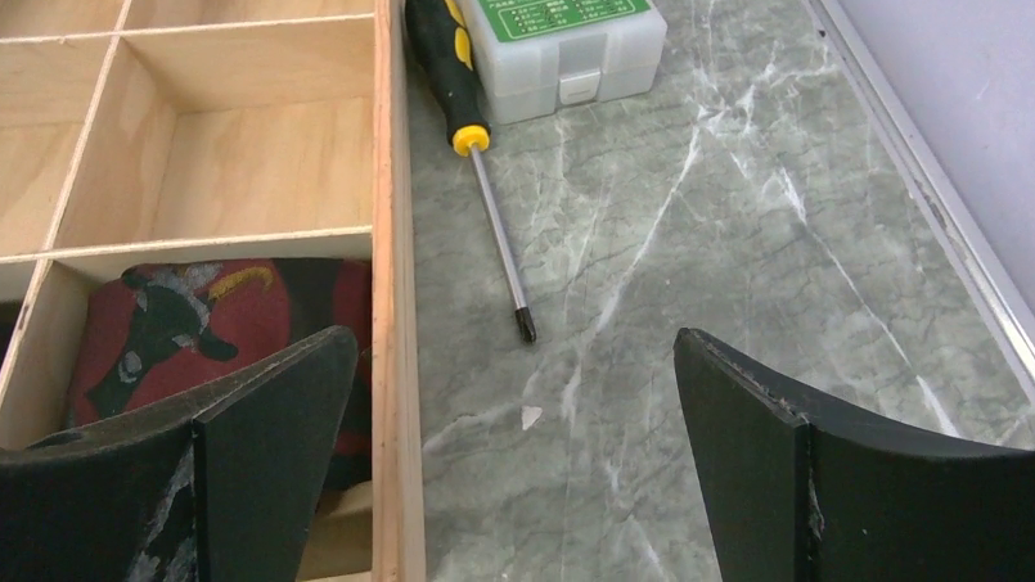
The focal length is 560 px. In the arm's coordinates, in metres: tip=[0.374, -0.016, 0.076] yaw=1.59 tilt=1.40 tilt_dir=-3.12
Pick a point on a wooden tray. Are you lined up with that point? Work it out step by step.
Wooden tray: pixel (194, 138)
Spot straight below the gripper: (520, 414)
Offset right in the picture ≈ -0.160 m
Offset up in the picture ≈ 0.129 m
Picture right, in the arm's axes = (cos(yaw), sin(yaw)) = (cos(1.59), sin(1.59)) = (-0.019, 1.000)
Picture up, in the arm's axes = (-sin(yaw), cos(yaw)) = (-1.000, -0.019)
Move = offset right * picture right + offset up * picture up = -0.160 * (-0.019, 1.000) + 0.129 * (-1.000, -0.019) = (-0.126, -0.162) m
Goal = tip + move = (0.374, -0.016) + (-0.126, -0.162) = (0.248, -0.178) m
Length of the move = sqrt((-0.126)^2 + (-0.162)^2) = 0.205 m
Lined up (within 0.02 m)? 0.205 >= 0.02, so no
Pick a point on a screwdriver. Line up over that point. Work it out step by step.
Screwdriver: pixel (440, 43)
Spot straight below the gripper: (520, 414)
Offset right in the picture ≈ -0.043 m
Offset up in the picture ≈ 0.173 m
Picture right, in the arm's axes = (cos(yaw), sin(yaw)) = (cos(1.59), sin(1.59)) = (-0.019, 1.000)
Picture up, in the arm's axes = (-sin(yaw), cos(yaw)) = (-1.000, -0.019)
Move = offset right * picture right + offset up * picture up = -0.043 * (-0.019, 1.000) + 0.173 * (-1.000, -0.019) = (-0.172, -0.046) m
Goal = tip + move = (0.374, -0.016) + (-0.172, -0.046) = (0.202, -0.062) m
Length of the move = sqrt((-0.172)^2 + (-0.046)^2) = 0.178 m
Lined up before the move (within 0.02 m)? 0.178 >= 0.02, so no
